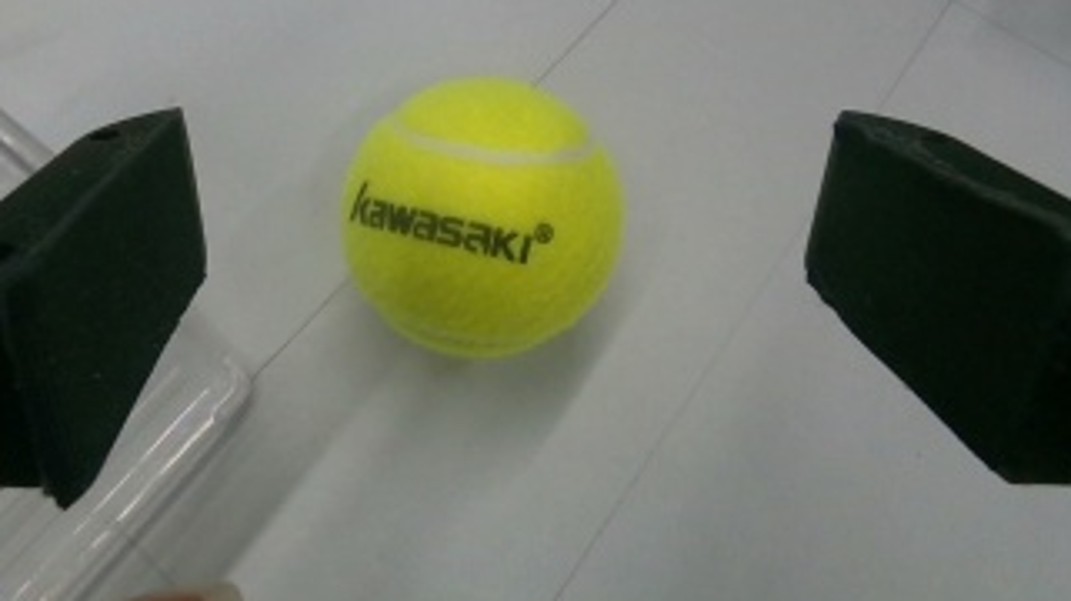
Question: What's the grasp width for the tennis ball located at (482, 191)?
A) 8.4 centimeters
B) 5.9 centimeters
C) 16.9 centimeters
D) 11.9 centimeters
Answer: B

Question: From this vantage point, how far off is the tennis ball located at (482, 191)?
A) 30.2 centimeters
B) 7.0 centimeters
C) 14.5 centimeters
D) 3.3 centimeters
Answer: C

